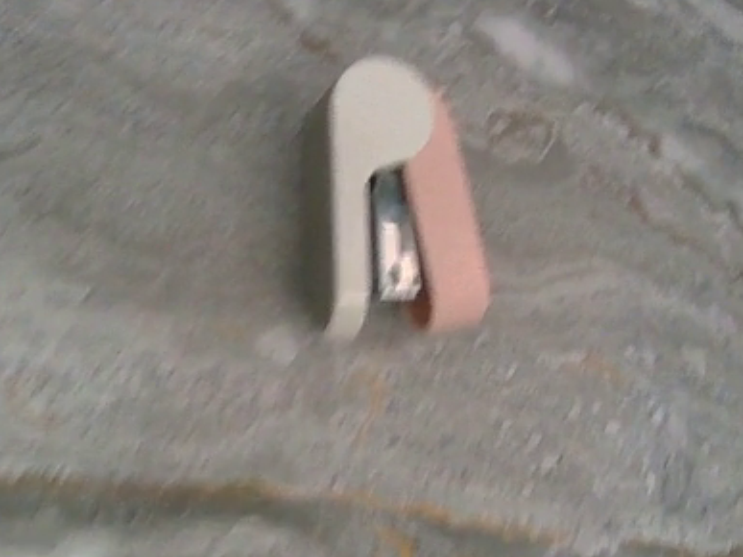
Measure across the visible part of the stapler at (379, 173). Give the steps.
True size: about 5.8 cm
Endpoints: (360, 60), (401, 302)
Apparent size = sqrt((401 - 360)^2 + (302 - 60)^2) = 245 px
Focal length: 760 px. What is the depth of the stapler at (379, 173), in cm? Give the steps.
Distance = focal length * true size / apparent size = 760 * 5.8 / 245 = 18.0 cm
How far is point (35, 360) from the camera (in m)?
0.182
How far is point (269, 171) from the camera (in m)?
0.199
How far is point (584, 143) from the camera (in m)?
0.219
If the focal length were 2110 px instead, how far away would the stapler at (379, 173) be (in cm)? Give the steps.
Distance = focal length * true size / apparent size = 2110 * 5.8 / 245 = 50.0 cm
